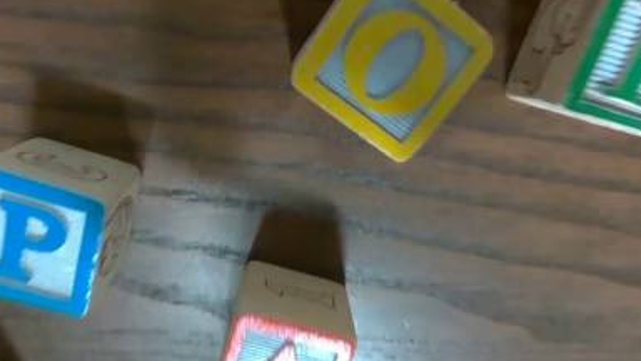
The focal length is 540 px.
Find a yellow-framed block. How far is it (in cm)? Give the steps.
Pixel: (429, 91)
Endpoints: (329, 10), (455, 104)
Size in the image = √((455 - 329)² + (104 - 10)²) = 157 px
Physical size ≈ 3.1 cm
Distance from the camera = focal length · physical size / size in the image = 540 · 3.1 / 157 = 10.7 cm
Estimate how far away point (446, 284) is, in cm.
15.5
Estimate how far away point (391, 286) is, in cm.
15.6
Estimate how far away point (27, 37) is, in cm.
13.3
